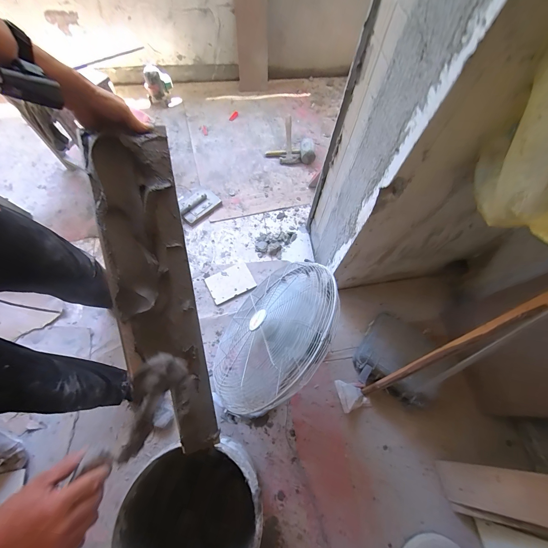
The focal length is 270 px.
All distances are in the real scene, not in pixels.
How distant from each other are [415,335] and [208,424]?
812 millimetres

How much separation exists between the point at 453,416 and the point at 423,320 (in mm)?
360

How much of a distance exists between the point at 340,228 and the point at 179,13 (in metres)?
1.34

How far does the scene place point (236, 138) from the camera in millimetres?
1421

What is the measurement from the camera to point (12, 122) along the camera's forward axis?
4.238 feet

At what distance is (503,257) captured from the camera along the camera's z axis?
96.3 centimetres

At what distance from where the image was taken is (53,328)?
3.291 ft

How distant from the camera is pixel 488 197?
502mm

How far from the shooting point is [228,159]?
1.36 meters

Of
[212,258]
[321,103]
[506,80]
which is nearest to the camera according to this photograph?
[506,80]

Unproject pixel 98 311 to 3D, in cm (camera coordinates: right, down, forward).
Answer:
(-69.8, 15.1, 105.6)

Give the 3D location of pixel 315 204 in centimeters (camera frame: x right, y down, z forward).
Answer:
(16.9, -28.4, 108.2)

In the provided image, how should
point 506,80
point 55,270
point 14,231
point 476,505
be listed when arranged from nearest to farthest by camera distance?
1. point 506,80
2. point 14,231
3. point 55,270
4. point 476,505

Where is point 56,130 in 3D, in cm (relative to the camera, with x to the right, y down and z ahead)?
(-81.3, -53.7, 99.1)

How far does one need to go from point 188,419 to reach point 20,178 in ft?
4.62

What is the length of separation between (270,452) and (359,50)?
1.18 m

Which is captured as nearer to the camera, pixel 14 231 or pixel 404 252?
pixel 14 231

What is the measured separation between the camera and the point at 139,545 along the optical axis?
2.017 ft

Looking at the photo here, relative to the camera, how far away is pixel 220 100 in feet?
4.98

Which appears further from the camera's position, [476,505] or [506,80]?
[476,505]

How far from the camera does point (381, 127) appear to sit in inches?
23.23

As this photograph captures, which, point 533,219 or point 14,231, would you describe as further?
point 14,231

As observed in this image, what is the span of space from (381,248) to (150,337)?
0.72 m
